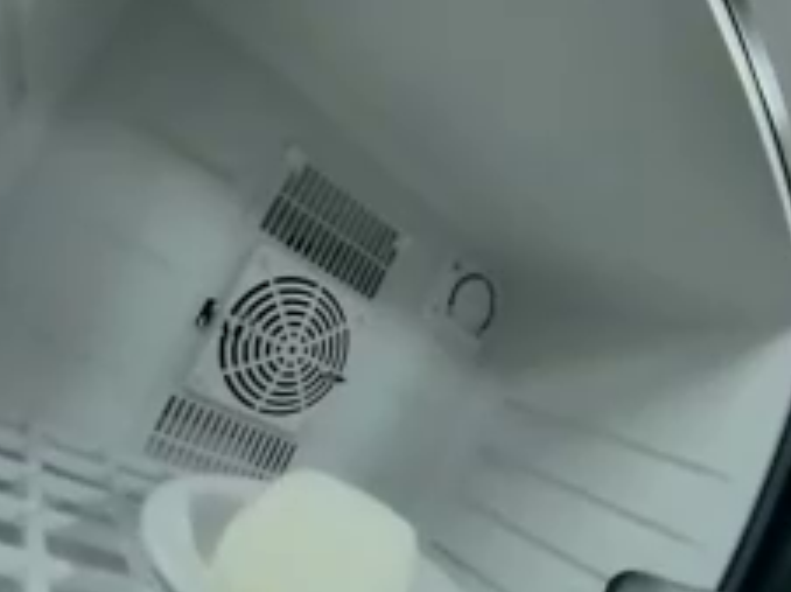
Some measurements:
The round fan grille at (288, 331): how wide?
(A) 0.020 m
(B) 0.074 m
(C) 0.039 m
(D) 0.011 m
B
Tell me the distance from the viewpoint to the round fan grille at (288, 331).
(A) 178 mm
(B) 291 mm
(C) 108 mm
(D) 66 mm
B
